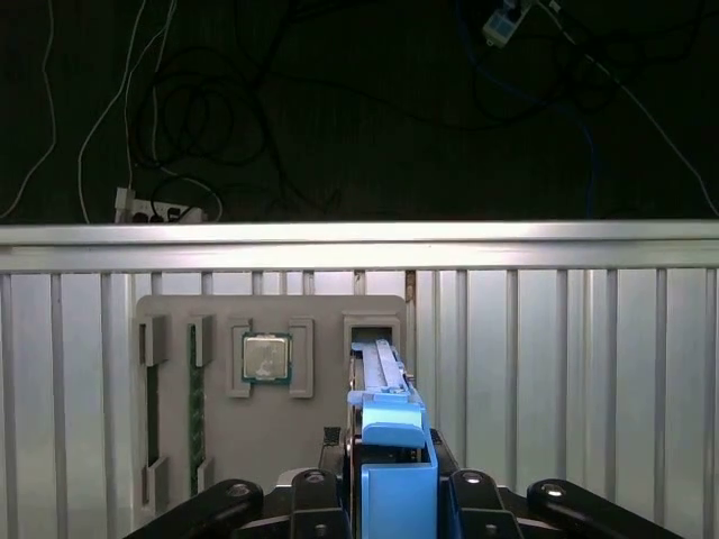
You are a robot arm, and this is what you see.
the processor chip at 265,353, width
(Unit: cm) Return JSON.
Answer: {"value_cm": 3.4}
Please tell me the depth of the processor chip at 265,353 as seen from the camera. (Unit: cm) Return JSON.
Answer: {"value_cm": 32.8}
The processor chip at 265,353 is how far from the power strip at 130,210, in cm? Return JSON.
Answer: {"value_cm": 101.2}
